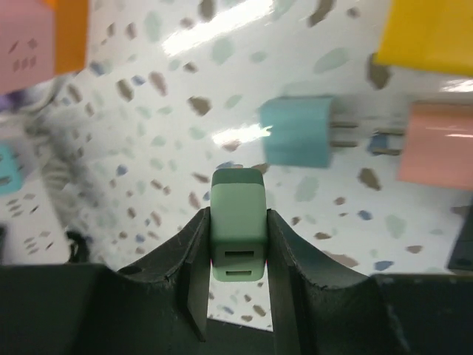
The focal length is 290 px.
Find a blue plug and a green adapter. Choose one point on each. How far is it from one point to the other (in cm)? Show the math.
Blue plug: at (295, 132), depth ≈ 17.5 cm
Green adapter: at (236, 221), depth ≈ 12.3 cm
Offset in the image plane ≈ 5.8 cm
Depth offset = 17.5 − 12.3 = 5.2 cm
Distance = √(offset in the image plane² + depth offset²) = √(5.8² + 5.2²) = 7.8 cm
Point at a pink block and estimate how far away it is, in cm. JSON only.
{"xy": [435, 144], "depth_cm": 14.4}
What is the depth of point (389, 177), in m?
0.192
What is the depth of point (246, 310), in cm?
35.1
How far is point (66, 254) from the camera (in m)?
0.309
